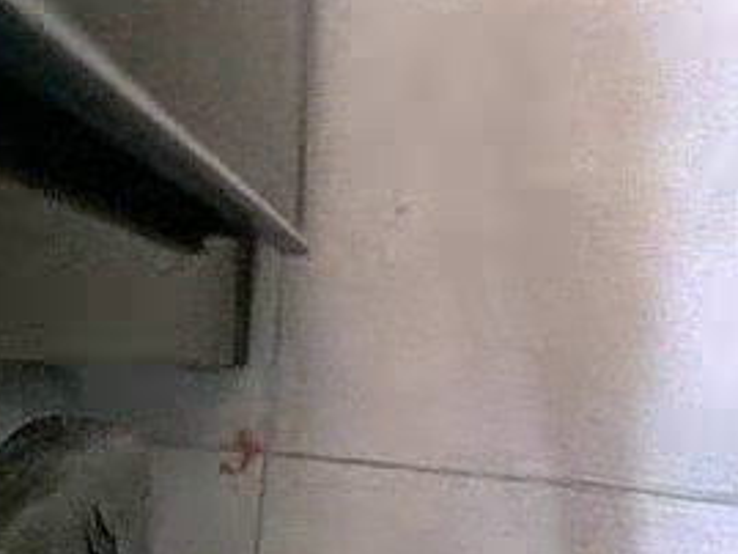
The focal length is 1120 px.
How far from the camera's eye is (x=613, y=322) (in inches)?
24.92

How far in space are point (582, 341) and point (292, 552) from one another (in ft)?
0.683

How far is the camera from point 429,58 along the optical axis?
25.95 inches

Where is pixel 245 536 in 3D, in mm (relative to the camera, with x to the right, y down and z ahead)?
(-73, 152, 650)

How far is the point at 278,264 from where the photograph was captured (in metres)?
0.662

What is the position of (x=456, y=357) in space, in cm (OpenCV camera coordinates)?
(5.0, 4.7, 64.3)

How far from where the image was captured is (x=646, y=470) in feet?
2.037

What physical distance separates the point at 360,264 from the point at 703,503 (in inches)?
9.34

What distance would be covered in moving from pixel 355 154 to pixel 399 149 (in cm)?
2.6

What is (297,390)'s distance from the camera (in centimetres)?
65.5

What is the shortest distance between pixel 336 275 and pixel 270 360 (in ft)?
0.206

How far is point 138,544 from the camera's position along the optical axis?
9.5 cm

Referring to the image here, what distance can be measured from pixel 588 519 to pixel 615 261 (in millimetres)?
147

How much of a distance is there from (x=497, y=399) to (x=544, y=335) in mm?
45

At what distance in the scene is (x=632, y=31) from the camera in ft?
2.116

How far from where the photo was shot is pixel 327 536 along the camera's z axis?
644 millimetres

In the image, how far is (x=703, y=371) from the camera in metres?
0.623

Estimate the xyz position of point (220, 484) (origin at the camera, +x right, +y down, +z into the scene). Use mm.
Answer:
(-87, 122, 656)
